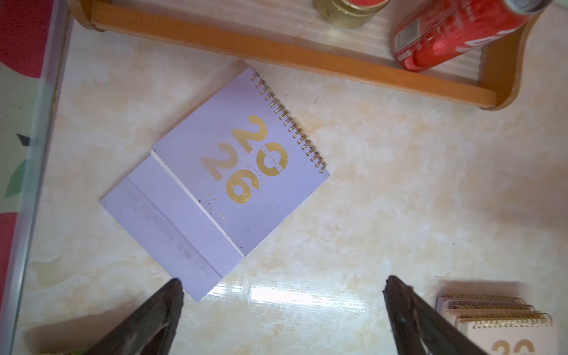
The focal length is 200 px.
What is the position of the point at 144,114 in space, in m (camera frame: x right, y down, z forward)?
(-0.150, -0.062, 0.218)

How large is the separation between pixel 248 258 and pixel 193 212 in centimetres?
8.3

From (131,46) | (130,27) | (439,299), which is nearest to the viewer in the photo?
(130,27)

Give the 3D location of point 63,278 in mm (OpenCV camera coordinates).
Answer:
(-232, 104, 212)

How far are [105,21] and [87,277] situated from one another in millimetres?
246

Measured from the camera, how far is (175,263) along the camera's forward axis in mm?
227

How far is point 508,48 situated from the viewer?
9.88 inches

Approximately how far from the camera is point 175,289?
0.09 meters

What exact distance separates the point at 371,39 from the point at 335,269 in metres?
0.28

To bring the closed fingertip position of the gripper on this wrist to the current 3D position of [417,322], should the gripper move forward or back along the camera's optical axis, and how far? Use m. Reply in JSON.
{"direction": "back", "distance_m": 0.024}

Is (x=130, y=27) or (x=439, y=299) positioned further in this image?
(x=439, y=299)

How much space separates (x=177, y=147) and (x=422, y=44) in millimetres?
280

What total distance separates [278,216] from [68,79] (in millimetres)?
259

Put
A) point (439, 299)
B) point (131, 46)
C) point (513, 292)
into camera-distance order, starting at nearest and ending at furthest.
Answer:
point (131, 46) → point (439, 299) → point (513, 292)

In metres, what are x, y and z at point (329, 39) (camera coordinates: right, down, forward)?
(0.060, -0.156, 0.245)

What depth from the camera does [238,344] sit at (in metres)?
0.24

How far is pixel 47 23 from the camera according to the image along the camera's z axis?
224 millimetres

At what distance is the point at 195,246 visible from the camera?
22.9 centimetres

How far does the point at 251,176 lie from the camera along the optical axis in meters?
0.23

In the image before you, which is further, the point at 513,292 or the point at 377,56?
the point at 513,292

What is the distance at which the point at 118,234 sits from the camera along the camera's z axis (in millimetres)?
217

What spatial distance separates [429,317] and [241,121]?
0.681 feet

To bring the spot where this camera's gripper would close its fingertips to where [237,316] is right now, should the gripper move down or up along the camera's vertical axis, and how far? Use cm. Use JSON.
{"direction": "down", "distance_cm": 11.2}

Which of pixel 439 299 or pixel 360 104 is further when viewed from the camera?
pixel 439 299

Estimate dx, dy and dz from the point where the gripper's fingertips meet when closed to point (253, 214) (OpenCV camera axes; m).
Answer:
(-0.032, -0.007, 0.132)

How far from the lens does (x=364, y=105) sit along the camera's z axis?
258 mm

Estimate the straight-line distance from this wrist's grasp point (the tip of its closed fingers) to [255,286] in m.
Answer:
0.17
